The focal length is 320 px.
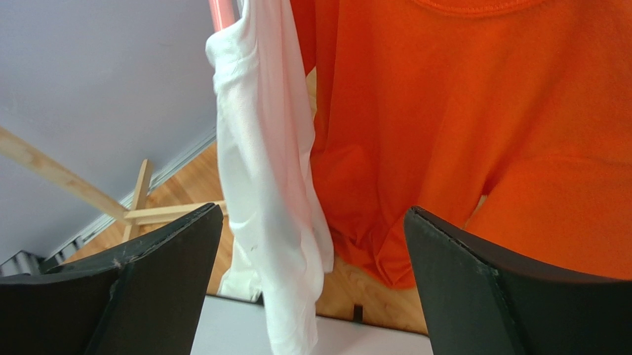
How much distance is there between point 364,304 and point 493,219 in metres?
0.255

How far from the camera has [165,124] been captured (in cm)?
66.3

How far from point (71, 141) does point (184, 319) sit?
1.944 ft

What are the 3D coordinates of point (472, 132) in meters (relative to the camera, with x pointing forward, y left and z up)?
(0.268, -0.136, 0.037)

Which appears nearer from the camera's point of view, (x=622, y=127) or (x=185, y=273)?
(x=185, y=273)

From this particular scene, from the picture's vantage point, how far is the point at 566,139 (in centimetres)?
21.1

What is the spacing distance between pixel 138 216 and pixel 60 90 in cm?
23.7

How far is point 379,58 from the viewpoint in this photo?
1.029ft

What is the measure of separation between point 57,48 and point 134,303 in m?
0.556

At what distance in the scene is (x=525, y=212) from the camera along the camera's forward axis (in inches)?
10.80

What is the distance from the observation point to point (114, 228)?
24.30 inches

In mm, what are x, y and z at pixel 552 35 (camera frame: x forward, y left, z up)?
(177, -135, 79)

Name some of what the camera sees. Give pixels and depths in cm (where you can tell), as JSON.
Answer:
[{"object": "orange shirt", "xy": [445, 111], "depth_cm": 27.8}, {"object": "white shirt", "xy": [275, 192]}]

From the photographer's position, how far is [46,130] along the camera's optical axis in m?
0.518

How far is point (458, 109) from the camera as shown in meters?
0.260

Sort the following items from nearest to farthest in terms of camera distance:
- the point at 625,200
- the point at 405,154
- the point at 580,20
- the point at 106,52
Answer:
1. the point at 580,20
2. the point at 625,200
3. the point at 405,154
4. the point at 106,52

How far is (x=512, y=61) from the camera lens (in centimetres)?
20.4

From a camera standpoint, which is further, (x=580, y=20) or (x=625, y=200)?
(x=625, y=200)
